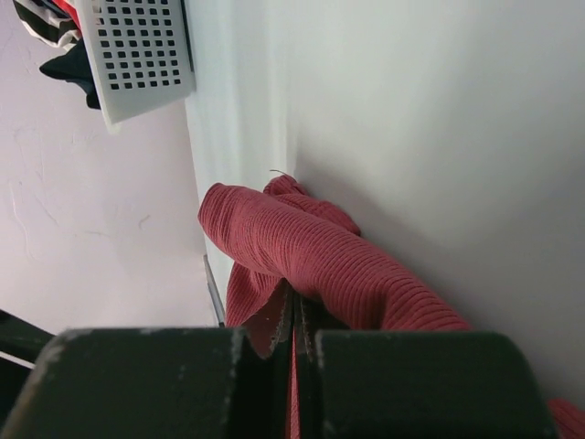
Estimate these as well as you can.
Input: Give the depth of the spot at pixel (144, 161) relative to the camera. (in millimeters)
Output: Roughly 719 mm.
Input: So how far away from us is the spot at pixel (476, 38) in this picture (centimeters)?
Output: I'd estimate 8.3 cm.
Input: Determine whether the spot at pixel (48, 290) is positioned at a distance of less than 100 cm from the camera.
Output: yes
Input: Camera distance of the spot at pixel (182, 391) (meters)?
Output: Roughly 0.039 m from the viewpoint.
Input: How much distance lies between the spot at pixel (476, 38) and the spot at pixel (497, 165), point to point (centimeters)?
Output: I'd say 3.1 cm.
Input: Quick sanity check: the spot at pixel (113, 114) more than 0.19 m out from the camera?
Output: yes
